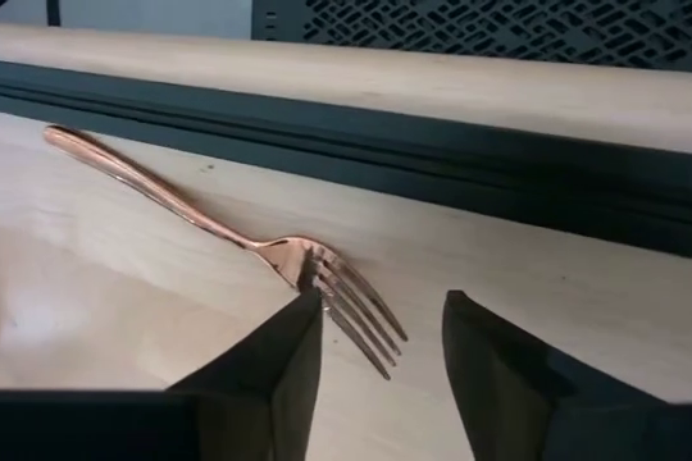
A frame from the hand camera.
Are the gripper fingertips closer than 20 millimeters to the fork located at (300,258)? No.
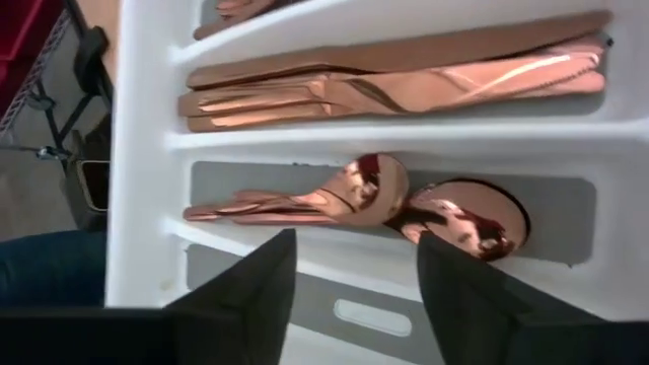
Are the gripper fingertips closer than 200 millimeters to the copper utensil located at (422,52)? Yes.
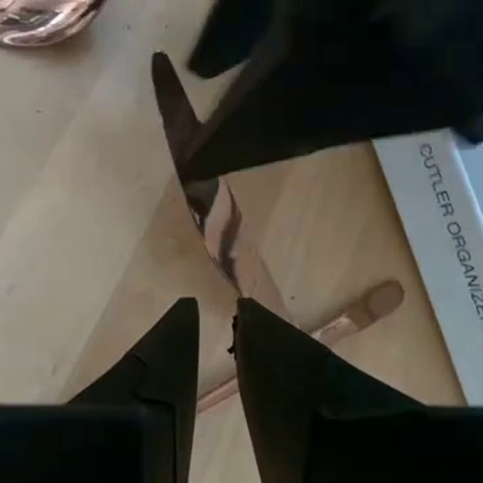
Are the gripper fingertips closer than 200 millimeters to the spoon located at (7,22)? Yes.
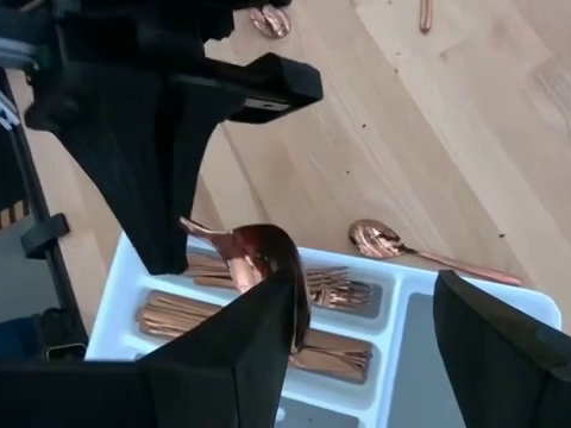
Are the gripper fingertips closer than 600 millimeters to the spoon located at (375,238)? Yes.
